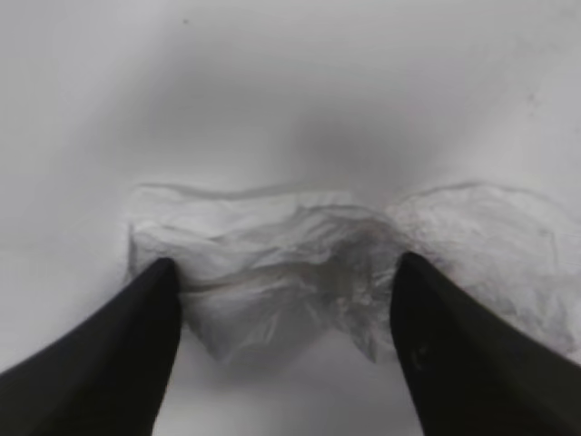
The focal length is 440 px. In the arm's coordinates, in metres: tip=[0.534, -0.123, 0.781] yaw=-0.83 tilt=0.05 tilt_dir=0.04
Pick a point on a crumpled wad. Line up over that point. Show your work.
Crumpled wad: pixel (345, 263)
Spot straight below the gripper: (288, 294)
Error right in the picture: about 0.015 m
Error up in the picture: about 0.009 m
Picture right, in the arm's axes = (cos(yaw), sin(yaw)) = (cos(-0.83), sin(-0.83)) = (0.675, -0.738)
Picture up, in the arm's axes = (-sin(yaw), cos(yaw)) = (0.738, 0.675)
Move = error right * picture right + error up * picture up = 0.015 * (0.675, -0.738) + 0.009 * (0.738, 0.675) = (0.017, -0.005) m
Target = tip + move = (0.534, -0.123) + (0.017, -0.005) = (0.551, -0.128) m
Length of the move = sqrt(0.017^2 + (-0.005)^2) = 0.018 m
Lined up before moving (within 0.02 m)? 0.018 < 0.02, so yes
